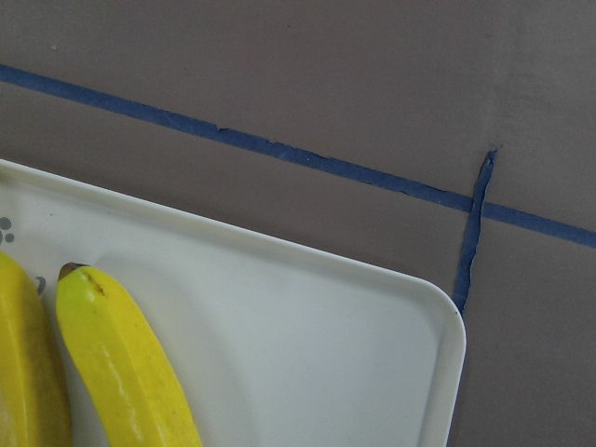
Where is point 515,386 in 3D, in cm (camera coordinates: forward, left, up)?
(25.5, -12.8, -9.4)

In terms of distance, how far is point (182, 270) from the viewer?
0.807 feet

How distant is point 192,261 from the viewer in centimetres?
24.7

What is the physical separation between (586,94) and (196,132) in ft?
0.84

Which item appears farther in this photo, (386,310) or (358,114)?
(358,114)

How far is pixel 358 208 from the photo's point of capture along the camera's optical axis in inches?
10.32

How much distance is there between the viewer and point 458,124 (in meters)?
0.28

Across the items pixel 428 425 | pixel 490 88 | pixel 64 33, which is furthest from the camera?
pixel 490 88

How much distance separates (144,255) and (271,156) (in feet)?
0.31

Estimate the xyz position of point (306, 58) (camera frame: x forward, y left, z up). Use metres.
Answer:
(0.274, -0.005, 0.106)

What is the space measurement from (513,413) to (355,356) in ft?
0.33

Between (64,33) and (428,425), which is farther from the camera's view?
(64,33)

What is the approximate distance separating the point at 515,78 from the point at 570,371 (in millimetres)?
188

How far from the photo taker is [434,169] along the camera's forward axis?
0.887 ft

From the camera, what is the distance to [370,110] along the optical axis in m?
0.27

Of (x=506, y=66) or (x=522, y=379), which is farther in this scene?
(x=506, y=66)

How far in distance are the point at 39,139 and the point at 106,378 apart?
0.14 m

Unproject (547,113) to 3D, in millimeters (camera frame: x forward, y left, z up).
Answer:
(284, -163, 74)

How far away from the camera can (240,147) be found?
0.858ft

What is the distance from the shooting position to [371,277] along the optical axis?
0.823 ft

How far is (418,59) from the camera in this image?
28.1cm

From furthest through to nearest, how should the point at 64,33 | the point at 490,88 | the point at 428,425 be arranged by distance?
the point at 490,88 → the point at 64,33 → the point at 428,425

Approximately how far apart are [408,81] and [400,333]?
158mm
